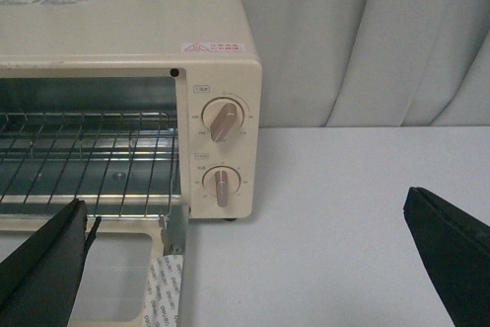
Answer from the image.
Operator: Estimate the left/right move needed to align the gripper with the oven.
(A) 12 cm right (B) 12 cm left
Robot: (B)
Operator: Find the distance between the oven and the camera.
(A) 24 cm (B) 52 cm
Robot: (B)
